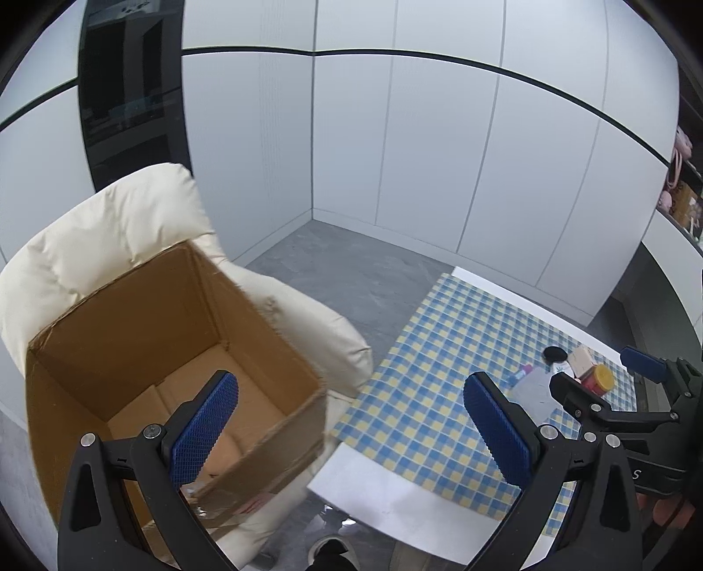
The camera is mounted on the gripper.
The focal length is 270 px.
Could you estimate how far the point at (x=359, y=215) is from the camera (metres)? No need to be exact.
1.48 m, roughly.
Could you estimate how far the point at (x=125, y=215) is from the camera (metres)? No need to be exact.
0.35 m, roughly.
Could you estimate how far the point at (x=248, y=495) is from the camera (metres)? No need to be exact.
0.19 m, roughly.
